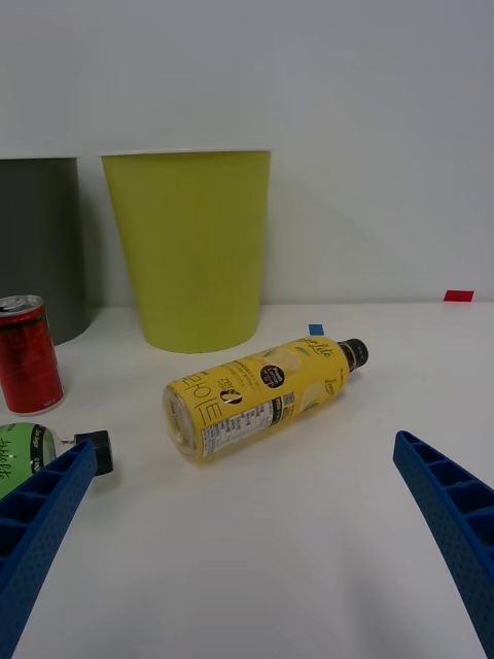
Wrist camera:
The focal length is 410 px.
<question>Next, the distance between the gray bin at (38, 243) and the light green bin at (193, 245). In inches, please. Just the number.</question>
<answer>7.4</answer>
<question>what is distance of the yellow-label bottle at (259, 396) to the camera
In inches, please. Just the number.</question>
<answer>12.5</answer>
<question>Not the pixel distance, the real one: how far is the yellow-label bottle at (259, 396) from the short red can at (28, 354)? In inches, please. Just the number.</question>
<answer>8.5</answer>
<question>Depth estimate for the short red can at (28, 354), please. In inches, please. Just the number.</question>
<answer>14.4</answer>
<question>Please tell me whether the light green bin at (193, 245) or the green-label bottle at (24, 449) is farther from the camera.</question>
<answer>light green bin</answer>
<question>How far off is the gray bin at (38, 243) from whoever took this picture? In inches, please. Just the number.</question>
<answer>18.3</answer>
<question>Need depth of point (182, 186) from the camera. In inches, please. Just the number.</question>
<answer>15.6</answer>
